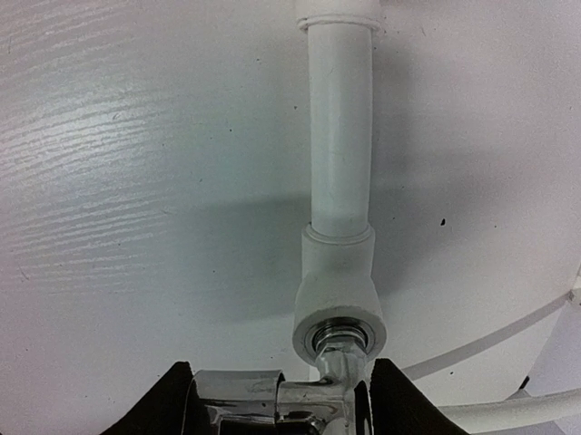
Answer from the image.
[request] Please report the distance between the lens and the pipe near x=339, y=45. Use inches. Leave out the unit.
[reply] 4
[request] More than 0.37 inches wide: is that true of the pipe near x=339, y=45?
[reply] yes
